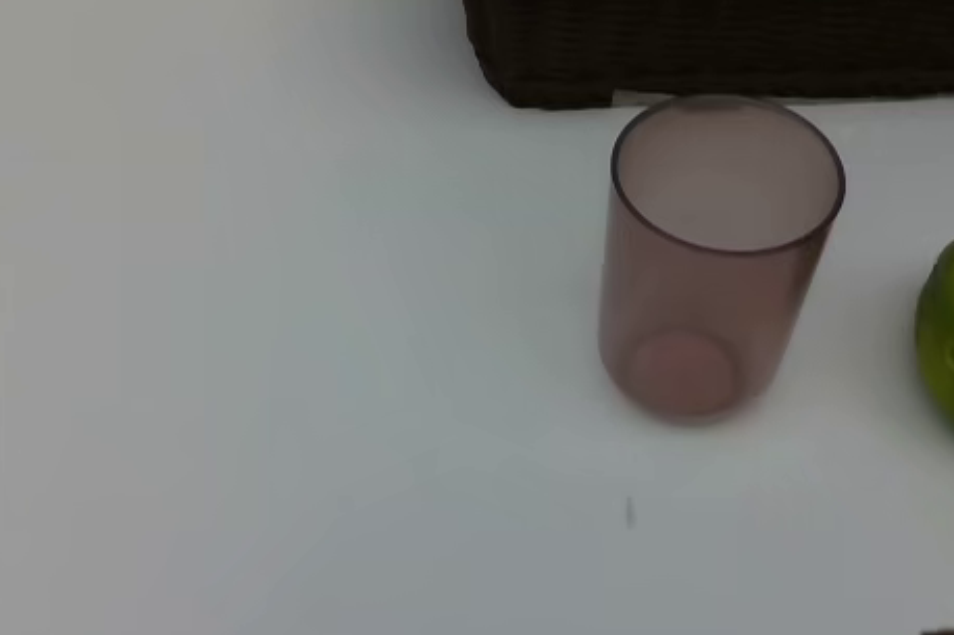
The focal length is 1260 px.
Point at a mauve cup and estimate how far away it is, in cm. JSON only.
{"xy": [727, 188], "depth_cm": 39.4}
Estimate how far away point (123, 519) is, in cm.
41.3
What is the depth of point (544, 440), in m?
0.434
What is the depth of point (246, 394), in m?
0.444
